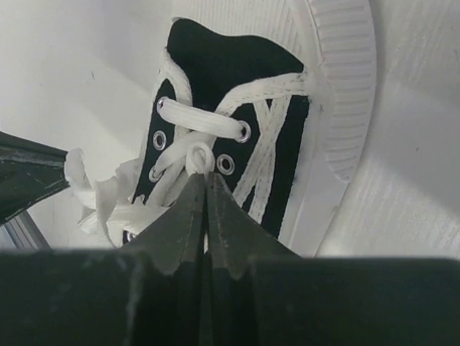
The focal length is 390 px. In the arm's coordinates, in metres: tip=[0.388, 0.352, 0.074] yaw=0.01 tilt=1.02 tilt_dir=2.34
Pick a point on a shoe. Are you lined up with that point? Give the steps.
Shoe: at (264, 96)
Where the gripper would land if lowered straight down: (231, 175)
Error right in the picture ≈ 0.013 m
Error up in the picture ≈ 0.033 m
Picture right, in the arm's axes = (cos(yaw), sin(yaw)) = (cos(0.01), sin(0.01)) = (1.000, 0.010)
Picture up, in the arm's axes = (-sin(yaw), cos(yaw)) = (-0.010, 1.000)
Move = error right × picture right + error up × picture up = 0.013 × (1.000, 0.010) + 0.033 × (-0.010, 1.000) = (0.013, 0.033) m
Goal = tip + move = (0.388, 0.352) + (0.013, 0.033) = (0.401, 0.385) m
Distance to move = √(0.013² + 0.033²) = 0.035 m
Lined up (within 0.02 m)? 0.035 ≥ 0.02, so no
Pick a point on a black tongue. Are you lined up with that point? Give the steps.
Black tongue: at (216, 63)
Where the gripper would land if lowered straight down: (231, 175)
Error right in the picture ≈ -0.014 m
Error up in the picture ≈ 0.044 m
Picture right, in the arm's axes = (cos(yaw), sin(yaw)) = (cos(0.01), sin(0.01)) = (1.000, 0.010)
Picture up, in the arm's axes = (-sin(yaw), cos(yaw)) = (-0.010, 1.000)
Move = error right × picture right + error up × picture up = -0.014 × (1.000, 0.010) + 0.044 × (-0.010, 1.000) = (-0.014, 0.044) m
Goal = tip + move = (0.388, 0.352) + (-0.014, 0.044) = (0.374, 0.396) m
Distance to move = √((-0.014)² + 0.044²) = 0.046 m
Lined up (within 0.02 m)? 0.046 ≥ 0.02, so no
